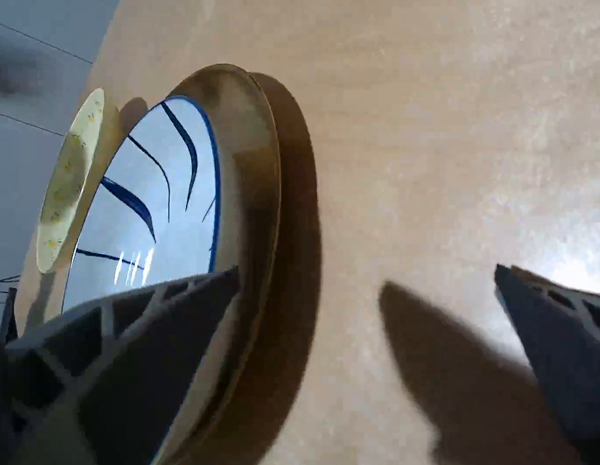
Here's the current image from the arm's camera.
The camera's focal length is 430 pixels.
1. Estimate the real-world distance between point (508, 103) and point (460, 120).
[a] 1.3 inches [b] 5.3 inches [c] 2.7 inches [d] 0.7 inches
d
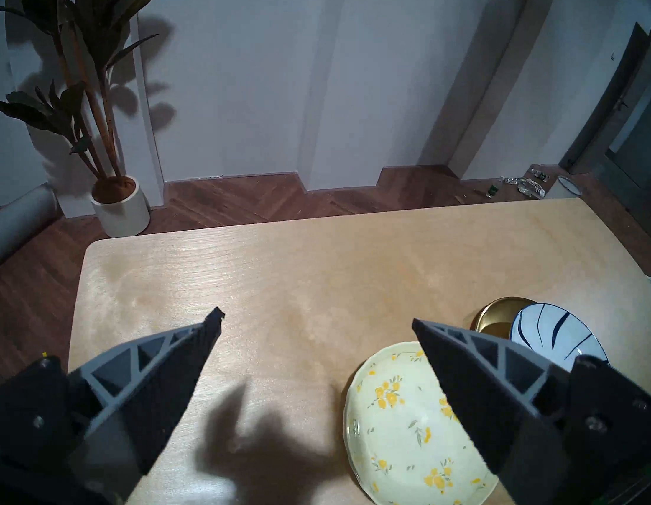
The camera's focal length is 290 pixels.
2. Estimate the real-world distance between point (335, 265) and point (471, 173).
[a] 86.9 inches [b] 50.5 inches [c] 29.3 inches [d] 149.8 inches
a
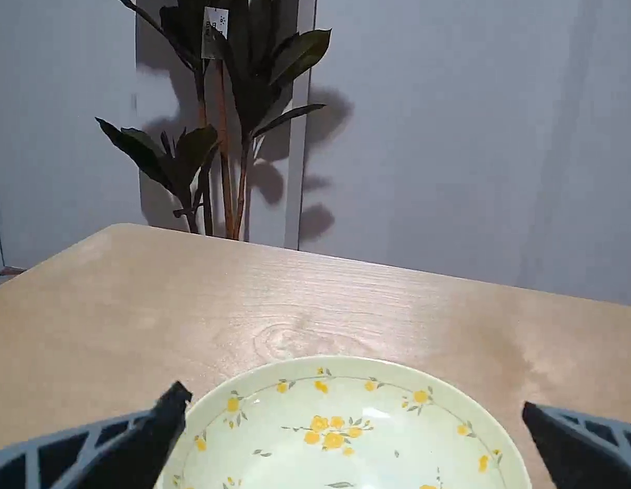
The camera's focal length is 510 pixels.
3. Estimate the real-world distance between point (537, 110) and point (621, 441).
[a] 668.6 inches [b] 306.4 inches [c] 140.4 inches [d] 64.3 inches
d
